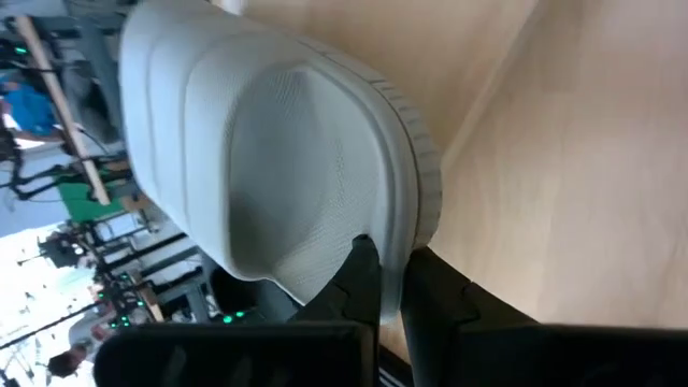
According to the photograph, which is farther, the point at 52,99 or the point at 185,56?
the point at 52,99

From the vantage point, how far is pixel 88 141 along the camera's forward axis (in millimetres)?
2351

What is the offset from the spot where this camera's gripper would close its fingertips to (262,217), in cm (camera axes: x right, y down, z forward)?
(-4.2, -1.2, 2.3)

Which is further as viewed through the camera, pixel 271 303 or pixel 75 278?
pixel 75 278

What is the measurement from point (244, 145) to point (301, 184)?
23 millimetres

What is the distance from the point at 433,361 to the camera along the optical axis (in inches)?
2.45

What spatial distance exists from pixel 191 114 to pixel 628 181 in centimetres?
17.6

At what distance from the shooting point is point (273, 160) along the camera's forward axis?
0.401 feet

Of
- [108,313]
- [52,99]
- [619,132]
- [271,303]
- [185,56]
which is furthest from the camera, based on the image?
[108,313]

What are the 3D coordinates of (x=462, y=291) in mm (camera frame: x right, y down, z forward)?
(23, 19, 70)

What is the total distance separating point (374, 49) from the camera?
16.6cm

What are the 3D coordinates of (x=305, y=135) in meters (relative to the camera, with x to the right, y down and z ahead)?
(-0.013, -0.020, 0.113)

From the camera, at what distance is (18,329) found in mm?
3057

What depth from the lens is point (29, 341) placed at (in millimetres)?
3075

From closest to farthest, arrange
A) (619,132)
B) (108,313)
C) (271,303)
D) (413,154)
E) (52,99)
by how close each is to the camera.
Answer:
(413,154) < (619,132) < (271,303) < (52,99) < (108,313)

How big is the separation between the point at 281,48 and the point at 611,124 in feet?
0.450

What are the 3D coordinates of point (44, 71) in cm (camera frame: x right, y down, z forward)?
(-178.6, -74.8, 203.6)

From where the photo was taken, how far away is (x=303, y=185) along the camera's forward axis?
0.393 feet

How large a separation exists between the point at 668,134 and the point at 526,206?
66 millimetres

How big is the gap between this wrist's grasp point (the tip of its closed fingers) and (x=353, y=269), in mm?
29

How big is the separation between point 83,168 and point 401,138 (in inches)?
117.10

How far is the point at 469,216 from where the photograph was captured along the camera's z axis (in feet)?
0.698

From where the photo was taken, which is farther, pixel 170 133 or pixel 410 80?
pixel 410 80

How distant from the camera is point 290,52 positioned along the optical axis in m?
0.107

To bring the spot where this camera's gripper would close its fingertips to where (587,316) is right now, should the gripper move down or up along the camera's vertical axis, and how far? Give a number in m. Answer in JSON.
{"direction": "down", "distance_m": 0.043}

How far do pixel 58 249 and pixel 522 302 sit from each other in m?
4.310

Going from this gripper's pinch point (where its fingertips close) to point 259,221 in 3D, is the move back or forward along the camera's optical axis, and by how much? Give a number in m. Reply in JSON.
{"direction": "forward", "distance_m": 0.024}
